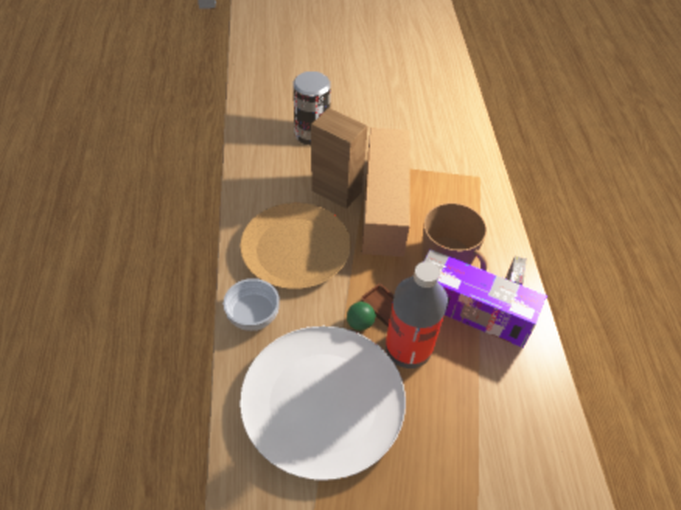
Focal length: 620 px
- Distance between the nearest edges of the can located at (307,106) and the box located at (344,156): 7.5 cm
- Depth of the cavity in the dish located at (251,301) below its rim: 2.7 cm
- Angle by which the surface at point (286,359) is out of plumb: 80 deg
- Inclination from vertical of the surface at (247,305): 89 deg
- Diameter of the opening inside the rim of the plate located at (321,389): 22.3 cm
